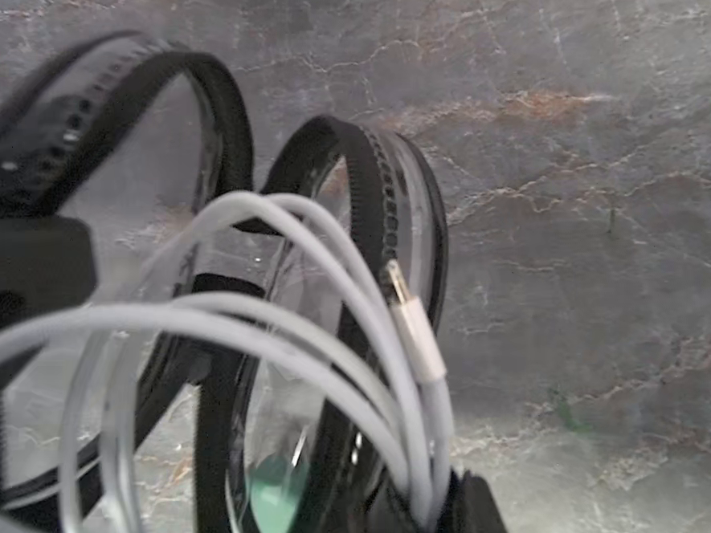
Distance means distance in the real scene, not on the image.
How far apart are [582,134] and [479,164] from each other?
0.125 feet

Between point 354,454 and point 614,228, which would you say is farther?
point 614,228

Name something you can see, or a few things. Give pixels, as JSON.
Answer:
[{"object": "black-rimmed case", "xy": [425, 211]}, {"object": "white cable", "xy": [415, 345]}]

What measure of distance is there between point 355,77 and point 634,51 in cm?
10.4

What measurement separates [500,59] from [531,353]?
101 millimetres

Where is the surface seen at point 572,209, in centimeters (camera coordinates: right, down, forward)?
(7.7, -1.9, 18.3)

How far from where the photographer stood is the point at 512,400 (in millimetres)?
184

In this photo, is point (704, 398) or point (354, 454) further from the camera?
point (704, 398)

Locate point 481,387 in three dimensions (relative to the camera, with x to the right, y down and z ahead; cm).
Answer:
(4.4, 3.8, 18.6)

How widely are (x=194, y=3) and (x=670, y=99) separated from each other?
0.193m

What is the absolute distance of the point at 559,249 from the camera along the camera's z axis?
0.183 m

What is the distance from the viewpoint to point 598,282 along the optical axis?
179mm

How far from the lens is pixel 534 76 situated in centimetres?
19.0

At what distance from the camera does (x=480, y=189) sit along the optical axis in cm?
19.2

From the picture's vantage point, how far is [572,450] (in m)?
0.178

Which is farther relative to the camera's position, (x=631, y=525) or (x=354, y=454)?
(x=631, y=525)

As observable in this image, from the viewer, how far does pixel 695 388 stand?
0.170 m

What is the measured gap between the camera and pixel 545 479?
0.179m
